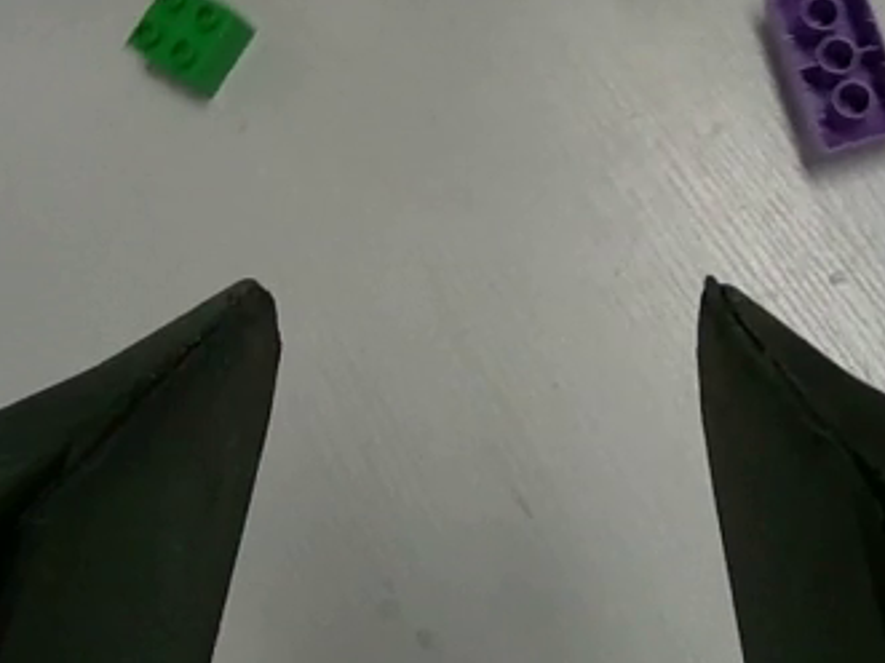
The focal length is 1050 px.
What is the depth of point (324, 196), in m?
0.379
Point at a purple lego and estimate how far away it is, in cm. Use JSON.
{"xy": [846, 102], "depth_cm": 35.8}
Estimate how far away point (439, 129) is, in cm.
38.0
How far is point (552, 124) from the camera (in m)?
0.375
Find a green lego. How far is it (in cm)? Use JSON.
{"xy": [188, 36], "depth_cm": 38.1}
